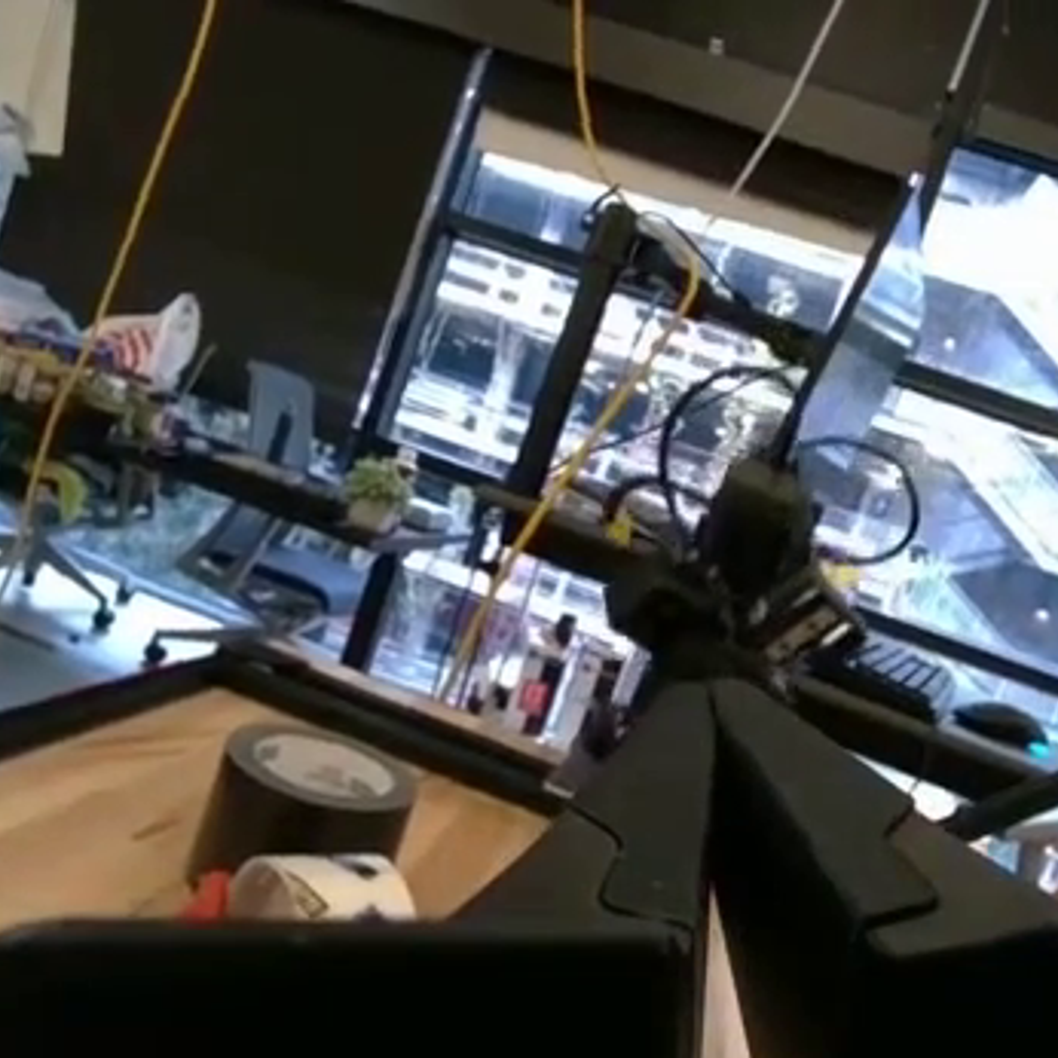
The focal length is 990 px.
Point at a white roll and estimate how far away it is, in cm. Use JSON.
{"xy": [285, 888], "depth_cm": 38.2}
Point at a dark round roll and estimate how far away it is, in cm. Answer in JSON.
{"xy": [313, 796], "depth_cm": 50.3}
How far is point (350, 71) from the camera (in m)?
3.603
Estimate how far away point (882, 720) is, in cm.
113.5
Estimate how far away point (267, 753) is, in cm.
54.0
